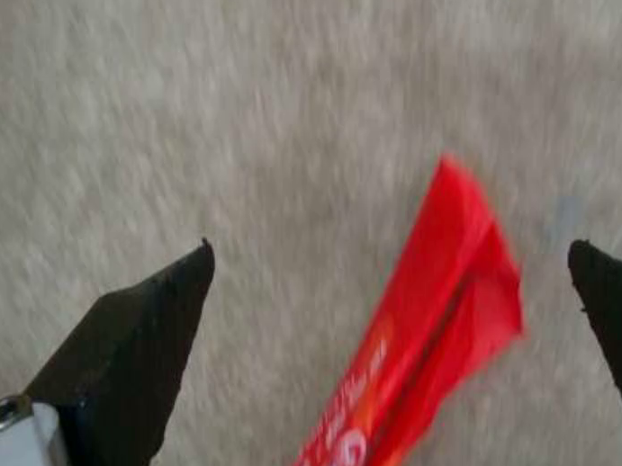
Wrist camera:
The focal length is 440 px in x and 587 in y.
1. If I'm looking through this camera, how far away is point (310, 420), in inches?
9.6
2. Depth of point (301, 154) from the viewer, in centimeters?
26.2
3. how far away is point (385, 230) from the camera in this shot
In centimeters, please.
23.1
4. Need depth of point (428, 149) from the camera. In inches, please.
8.8
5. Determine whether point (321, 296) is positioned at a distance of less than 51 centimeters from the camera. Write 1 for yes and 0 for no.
1
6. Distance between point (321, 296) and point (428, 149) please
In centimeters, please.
8.4
